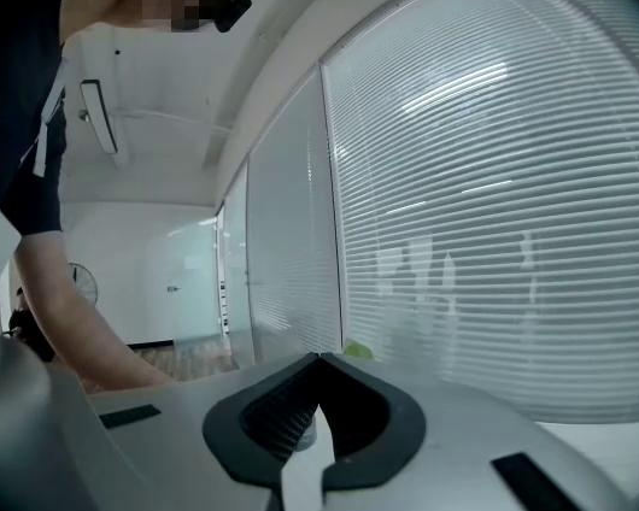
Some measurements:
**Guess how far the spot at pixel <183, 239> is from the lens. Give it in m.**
2.063 m.

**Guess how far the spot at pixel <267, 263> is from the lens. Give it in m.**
1.015 m.

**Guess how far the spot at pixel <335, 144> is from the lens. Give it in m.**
0.597 m.

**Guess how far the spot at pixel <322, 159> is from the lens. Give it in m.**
0.656 m.

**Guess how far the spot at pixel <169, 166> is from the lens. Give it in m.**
1.969 m.

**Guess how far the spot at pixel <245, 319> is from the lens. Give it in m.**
1.330 m.

